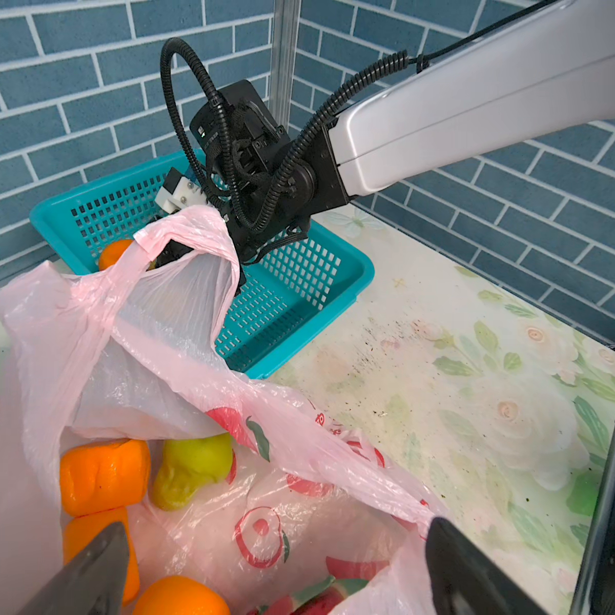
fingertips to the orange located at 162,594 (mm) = 208
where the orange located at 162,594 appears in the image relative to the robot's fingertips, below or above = below
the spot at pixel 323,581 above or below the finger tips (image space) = below
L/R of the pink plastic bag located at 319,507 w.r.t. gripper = right
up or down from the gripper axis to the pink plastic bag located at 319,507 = down
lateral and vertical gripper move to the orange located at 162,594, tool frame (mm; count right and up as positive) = [-77, -175]
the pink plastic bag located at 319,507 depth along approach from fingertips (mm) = 173
